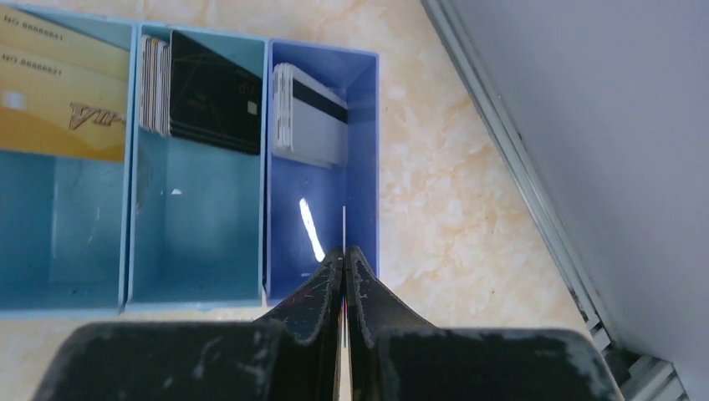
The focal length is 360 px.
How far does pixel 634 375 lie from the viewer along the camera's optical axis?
1.337 feet

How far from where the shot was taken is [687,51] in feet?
0.767

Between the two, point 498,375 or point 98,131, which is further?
point 98,131

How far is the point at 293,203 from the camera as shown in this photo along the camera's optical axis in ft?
0.981

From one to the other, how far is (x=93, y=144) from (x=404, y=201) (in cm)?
23.5

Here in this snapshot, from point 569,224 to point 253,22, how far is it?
364mm

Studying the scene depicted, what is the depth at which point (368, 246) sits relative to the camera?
0.260 m

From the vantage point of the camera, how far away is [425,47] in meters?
0.338

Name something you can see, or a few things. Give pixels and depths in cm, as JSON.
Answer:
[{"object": "tray", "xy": [150, 217], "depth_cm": 23.4}, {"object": "thin card", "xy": [344, 227], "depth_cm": 31.1}]

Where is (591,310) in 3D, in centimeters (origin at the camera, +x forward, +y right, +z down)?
(39.1, 25.9, 11.8)

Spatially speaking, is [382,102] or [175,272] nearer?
[175,272]

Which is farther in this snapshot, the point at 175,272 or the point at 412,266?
the point at 412,266

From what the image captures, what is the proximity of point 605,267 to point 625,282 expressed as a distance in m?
0.025

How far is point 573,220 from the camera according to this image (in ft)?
1.244

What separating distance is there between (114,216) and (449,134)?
0.287 metres

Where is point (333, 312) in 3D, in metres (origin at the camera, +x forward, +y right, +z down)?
(0.087, -0.005, 0.026)

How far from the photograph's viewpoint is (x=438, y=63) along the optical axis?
13.42 inches

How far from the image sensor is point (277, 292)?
0.775ft
